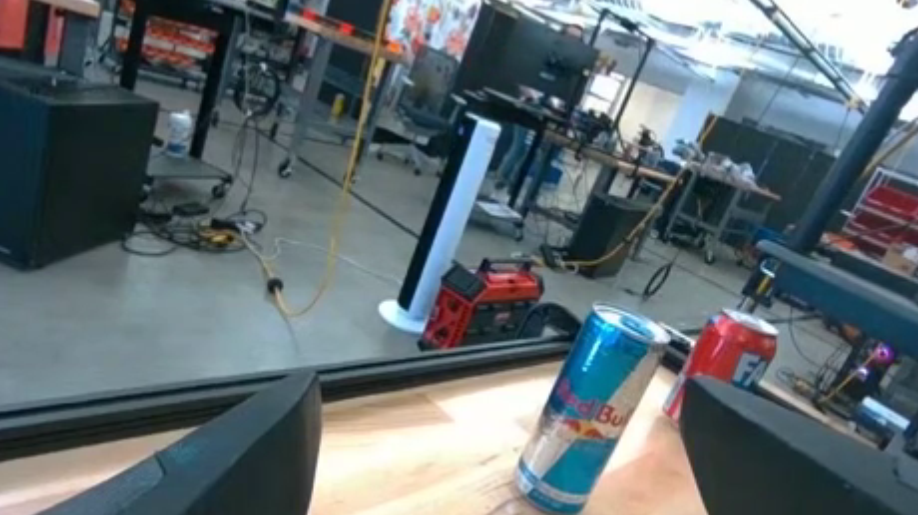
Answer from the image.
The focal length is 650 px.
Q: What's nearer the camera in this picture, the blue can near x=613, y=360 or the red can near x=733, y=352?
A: the blue can
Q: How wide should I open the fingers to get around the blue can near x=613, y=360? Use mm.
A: 48 millimeters
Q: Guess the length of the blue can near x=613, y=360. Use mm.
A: 138 millimeters
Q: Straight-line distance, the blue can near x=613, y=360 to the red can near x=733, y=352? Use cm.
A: 24.8 centimeters
